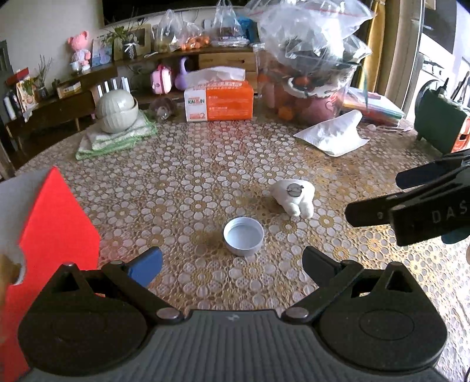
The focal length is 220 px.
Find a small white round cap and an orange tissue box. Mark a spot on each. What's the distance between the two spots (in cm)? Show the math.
Small white round cap: at (244, 235), depth ~ 22.3 cm
Orange tissue box: at (219, 101), depth ~ 38.1 cm
Difference across the image ~ 21.7 cm
Depth difference = 38.1 - 22.3 = 15.8 cm
Straight-line distance = sqrt(difference across the image**2 + depth difference**2) = sqrt(21.7**2 + 15.8**2) = 26.8 cm
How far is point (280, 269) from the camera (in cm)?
19.9
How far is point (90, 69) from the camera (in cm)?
128.4
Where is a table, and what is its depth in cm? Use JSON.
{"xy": [206, 164], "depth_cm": 31.6}
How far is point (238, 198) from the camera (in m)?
0.27
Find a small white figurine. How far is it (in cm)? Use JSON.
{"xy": [294, 197], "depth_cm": 23.6}
